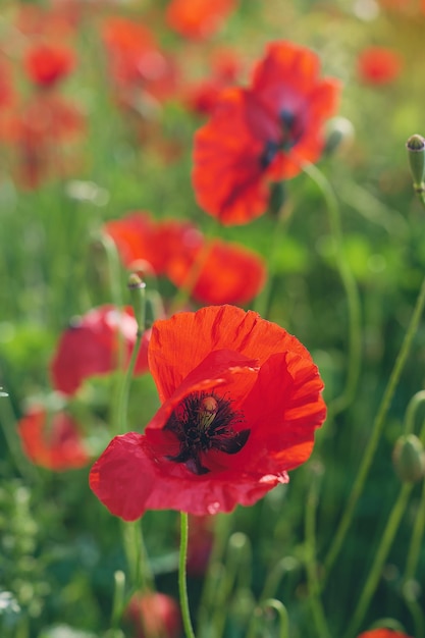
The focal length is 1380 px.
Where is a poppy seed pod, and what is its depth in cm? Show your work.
Location: (138, 299)
Endpoints: (134, 272), (142, 332)
Span in pixels = √((142 - 134)² + (332 - 272)²) = 61 px
Actual span ≈ 1.9 cm
Distance = focal length × actual span / span in pixels = 1380 × 1.9 / 61 = 43.0 cm
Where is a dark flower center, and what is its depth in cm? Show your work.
Location: (205, 429)
Endpoints: (168, 458), (230, 408)
Span in pixels = √((230 - 168)² + (458 - 408)²) = 80 px
Actual span ≈ 2.3 cm
Distance = focal length × actual span / span in pixels = 1380 × 2.3 / 80 = 39.7 cm
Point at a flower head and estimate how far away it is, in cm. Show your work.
Location: (214, 418)
Endpoints: (120, 516), (291, 336)
Span in pixels = √((291 - 120)² + (516 - 336)²) = 248 px
Actual span ≈ 6.8 cm
Distance = focal length × actual span / span in pixels = 1380 × 6.8 / 248 = 37.8 cm
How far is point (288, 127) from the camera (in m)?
0.543
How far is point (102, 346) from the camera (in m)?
0.538
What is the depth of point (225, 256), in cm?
63.9
